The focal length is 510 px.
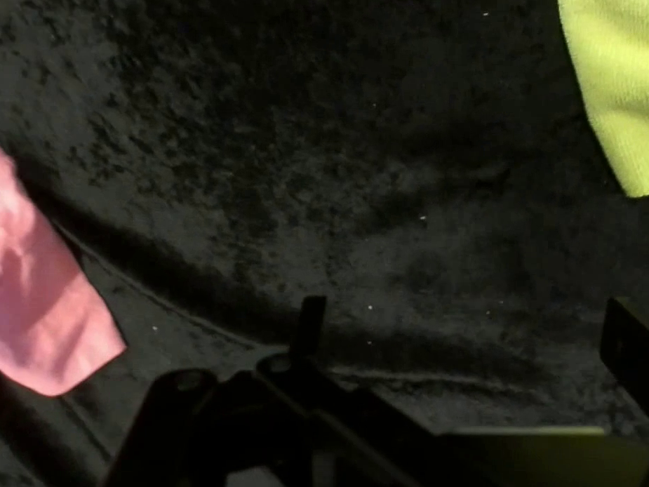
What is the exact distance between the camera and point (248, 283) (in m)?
0.30

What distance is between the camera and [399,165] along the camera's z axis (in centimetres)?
26.6

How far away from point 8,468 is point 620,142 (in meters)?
0.43

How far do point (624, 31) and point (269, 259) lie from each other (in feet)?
0.68

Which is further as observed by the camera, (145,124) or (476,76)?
(145,124)

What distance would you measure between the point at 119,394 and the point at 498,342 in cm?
23.6

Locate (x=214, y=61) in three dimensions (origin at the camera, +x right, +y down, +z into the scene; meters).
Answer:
(-0.058, -0.097, 0.282)

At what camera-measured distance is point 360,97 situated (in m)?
0.27

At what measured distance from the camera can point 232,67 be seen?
0.28 m

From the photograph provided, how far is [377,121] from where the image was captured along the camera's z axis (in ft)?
0.87

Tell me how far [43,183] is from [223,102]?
0.12 m

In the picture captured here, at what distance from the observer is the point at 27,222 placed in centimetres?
30.7

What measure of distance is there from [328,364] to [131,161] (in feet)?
0.53

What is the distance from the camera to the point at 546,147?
9.72 inches

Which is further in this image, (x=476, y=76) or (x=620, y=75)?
(x=476, y=76)

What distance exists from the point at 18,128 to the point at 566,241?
1.034 feet

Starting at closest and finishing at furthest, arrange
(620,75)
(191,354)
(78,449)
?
(620,75)
(191,354)
(78,449)

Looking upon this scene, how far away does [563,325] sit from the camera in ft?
0.86

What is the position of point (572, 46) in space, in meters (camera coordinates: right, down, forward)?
(0.115, -0.091, 0.229)

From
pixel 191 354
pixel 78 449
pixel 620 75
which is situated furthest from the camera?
pixel 78 449

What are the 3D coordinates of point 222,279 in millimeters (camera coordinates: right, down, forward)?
(-59, 21, 304)

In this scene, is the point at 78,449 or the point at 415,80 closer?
the point at 415,80

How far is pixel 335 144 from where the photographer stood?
0.27 meters
